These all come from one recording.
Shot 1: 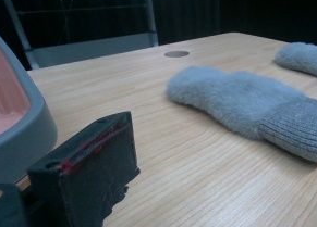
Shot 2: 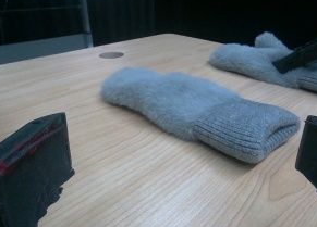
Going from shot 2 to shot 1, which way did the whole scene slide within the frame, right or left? right
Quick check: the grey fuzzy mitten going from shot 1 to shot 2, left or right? left
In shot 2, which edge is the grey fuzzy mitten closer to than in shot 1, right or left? left
